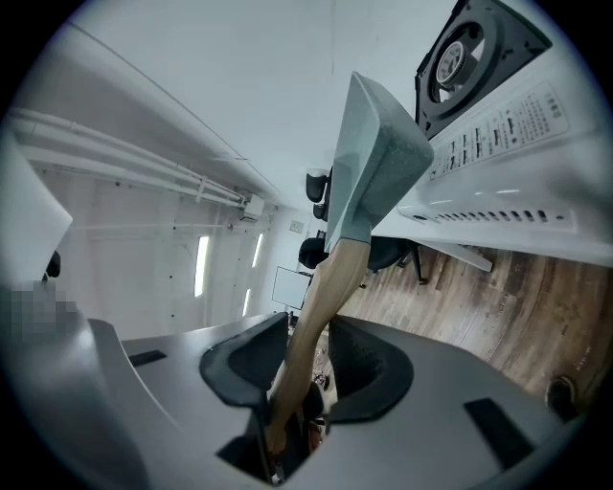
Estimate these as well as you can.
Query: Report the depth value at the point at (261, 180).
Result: The camera is 2.68 metres from the point at (261, 180).
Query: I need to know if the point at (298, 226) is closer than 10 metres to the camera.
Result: Yes.
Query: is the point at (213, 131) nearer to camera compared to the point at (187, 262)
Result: Yes.
